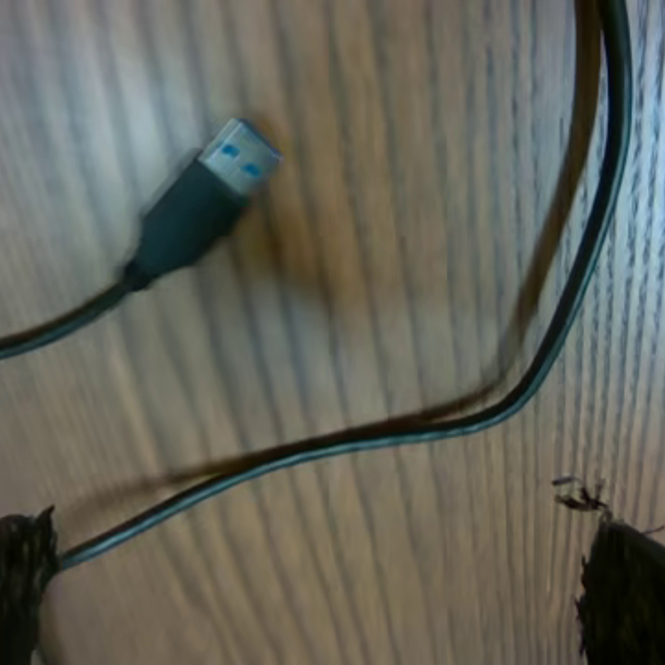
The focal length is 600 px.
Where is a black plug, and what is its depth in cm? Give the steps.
Position in the image: (194, 213)
Opposite edges: (169, 188), (224, 235)
Size in pixels = √((224 - 169)² + (235 - 188)²) = 72 px
Physical size ≈ 1.6 cm
Depth = focal length · physical size / size in pixels = 600 · 1.6 / 72 = 13.3 cm
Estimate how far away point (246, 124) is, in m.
0.13
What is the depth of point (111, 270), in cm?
14.7
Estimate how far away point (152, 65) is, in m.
0.13
